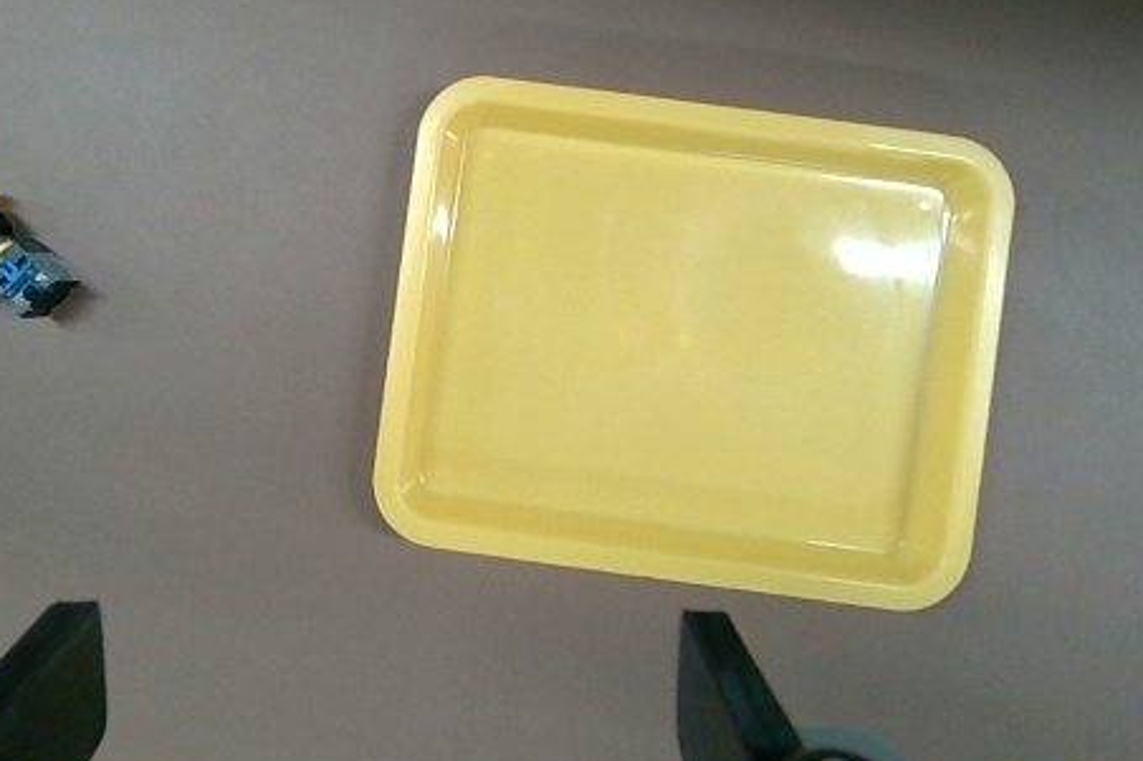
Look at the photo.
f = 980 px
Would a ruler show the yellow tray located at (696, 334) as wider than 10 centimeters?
Yes
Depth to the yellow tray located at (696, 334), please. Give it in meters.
0.568 meters
